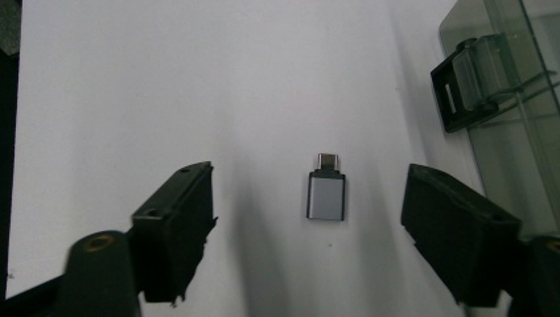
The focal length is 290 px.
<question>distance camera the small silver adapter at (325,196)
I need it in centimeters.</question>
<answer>11.3 centimeters.</answer>
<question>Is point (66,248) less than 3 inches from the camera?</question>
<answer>No.</answer>
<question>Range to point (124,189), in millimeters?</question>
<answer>123 millimeters.</answer>
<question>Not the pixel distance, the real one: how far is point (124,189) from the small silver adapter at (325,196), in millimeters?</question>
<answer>85 millimeters.</answer>
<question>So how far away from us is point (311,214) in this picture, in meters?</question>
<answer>0.112 meters.</answer>
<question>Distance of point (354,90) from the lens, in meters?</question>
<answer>0.128 meters.</answer>
